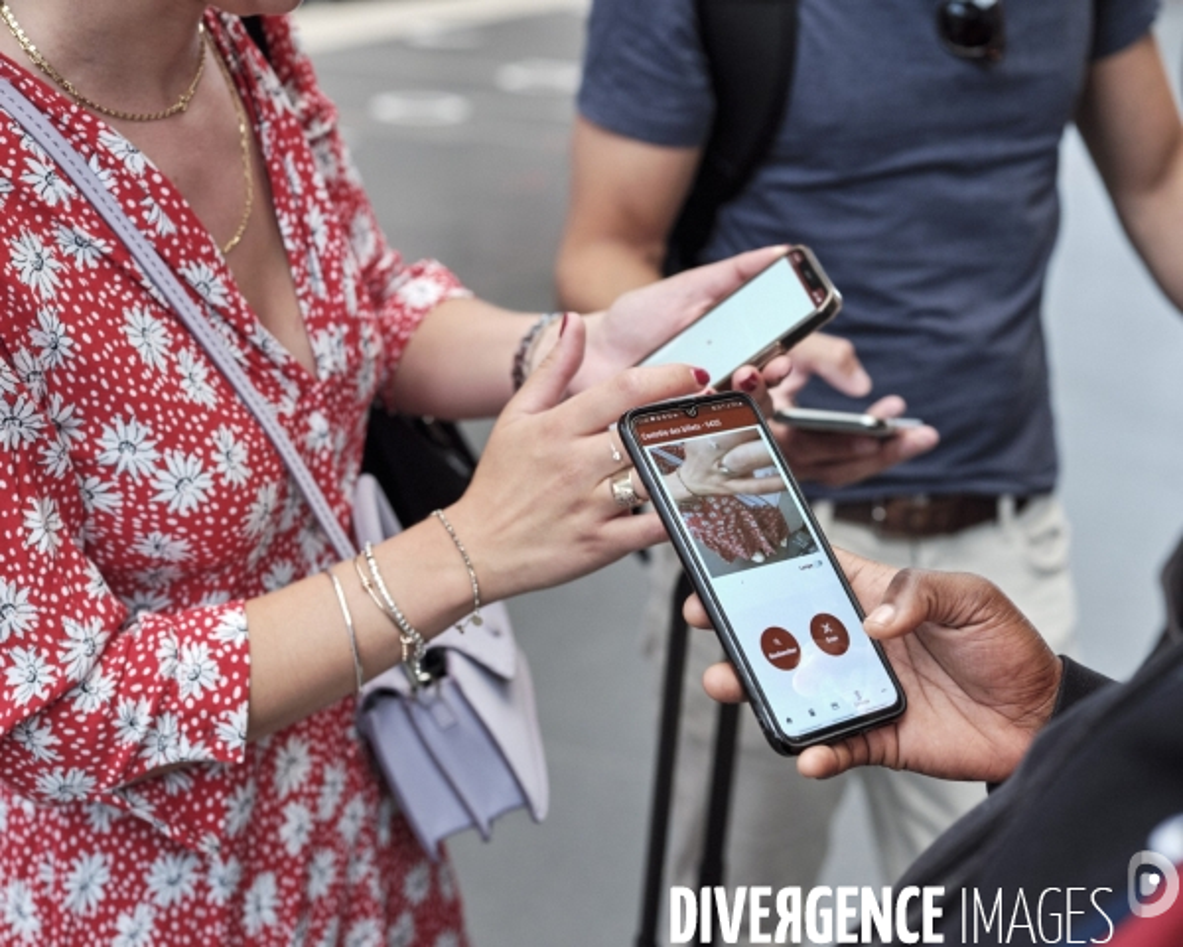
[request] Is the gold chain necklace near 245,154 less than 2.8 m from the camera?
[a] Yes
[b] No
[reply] [a]
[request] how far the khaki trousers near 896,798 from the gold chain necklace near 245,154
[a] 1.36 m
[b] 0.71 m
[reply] [b]
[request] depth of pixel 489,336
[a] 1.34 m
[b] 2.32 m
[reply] [a]
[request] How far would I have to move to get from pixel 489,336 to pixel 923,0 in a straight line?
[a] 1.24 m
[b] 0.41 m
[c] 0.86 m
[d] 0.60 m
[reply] [b]
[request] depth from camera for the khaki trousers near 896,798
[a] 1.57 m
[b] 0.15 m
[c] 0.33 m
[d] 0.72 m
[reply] [a]
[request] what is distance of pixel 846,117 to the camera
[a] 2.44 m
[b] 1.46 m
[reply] [b]
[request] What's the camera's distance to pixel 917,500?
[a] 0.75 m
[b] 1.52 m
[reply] [b]
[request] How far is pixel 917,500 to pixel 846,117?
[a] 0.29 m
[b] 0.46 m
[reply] [a]
